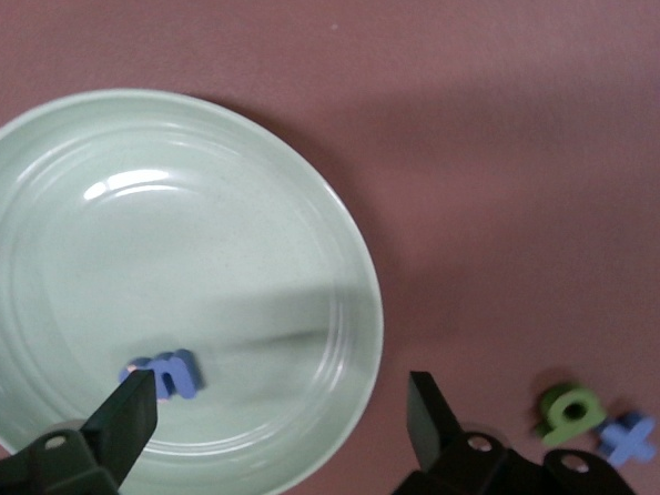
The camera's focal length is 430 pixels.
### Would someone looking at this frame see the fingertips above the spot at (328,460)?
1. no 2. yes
2

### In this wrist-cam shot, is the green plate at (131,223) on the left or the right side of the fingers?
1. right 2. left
2

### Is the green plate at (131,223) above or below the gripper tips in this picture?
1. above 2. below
1

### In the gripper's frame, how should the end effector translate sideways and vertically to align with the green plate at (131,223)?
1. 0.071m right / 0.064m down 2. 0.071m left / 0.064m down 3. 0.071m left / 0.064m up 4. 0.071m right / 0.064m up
3

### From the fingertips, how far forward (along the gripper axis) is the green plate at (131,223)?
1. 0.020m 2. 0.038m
2

